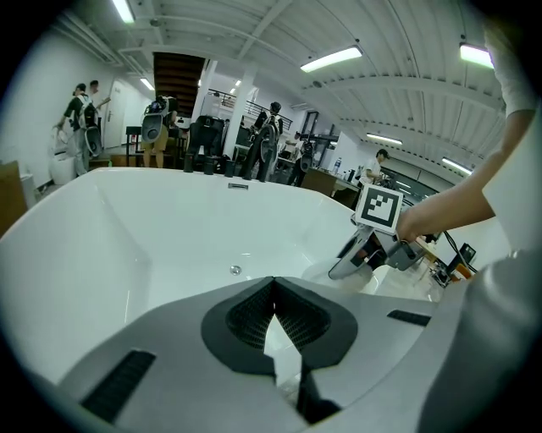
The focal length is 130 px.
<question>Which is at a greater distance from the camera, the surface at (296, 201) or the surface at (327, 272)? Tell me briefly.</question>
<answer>The surface at (296, 201), it's more distant.</answer>
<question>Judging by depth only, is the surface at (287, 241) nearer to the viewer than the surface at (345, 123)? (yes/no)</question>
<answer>Yes.</answer>
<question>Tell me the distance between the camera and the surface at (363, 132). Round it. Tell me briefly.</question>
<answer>Around 346cm.</answer>
